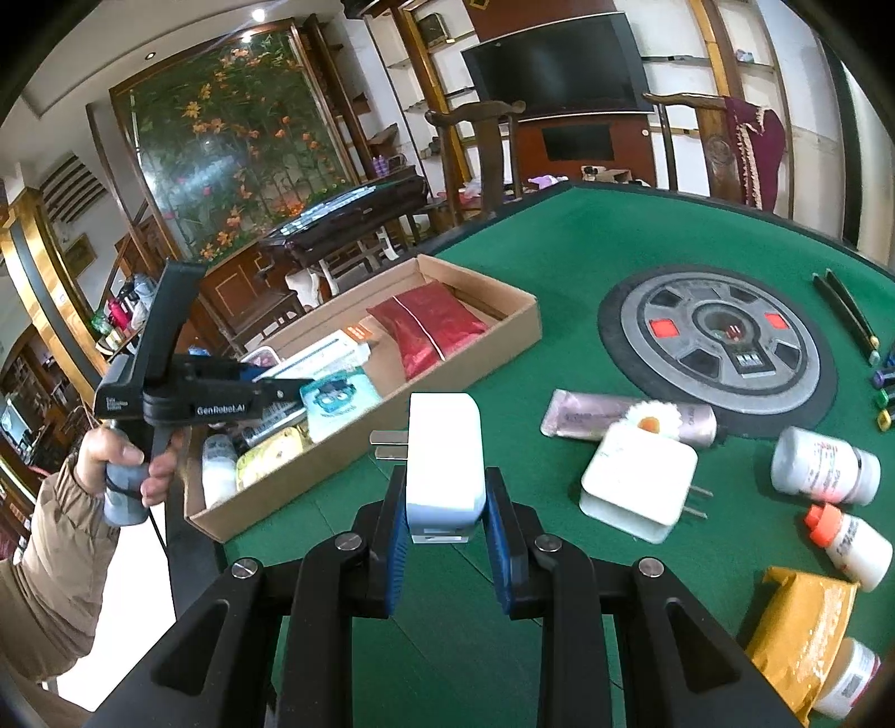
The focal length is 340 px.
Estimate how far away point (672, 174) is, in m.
0.74
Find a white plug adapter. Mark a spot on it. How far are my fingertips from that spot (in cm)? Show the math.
Where the fingertips would meet: at (445, 482), depth ≈ 12.9 cm
White plug adapter: at (445, 453), depth ≈ 10.8 cm
Forward = object depth − fingertip depth = 10.8 − 12.9 = -2.1 cm
Right of the fingertips ≈ 0.0 cm
Down from the fingertips ≈ -1.5 cm
Straight-line distance = √(forward² + right² + down²) = √((-2.1)² + 0.0² + (-1.5)²) = 2.6 cm
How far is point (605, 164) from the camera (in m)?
1.74
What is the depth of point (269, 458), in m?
0.22
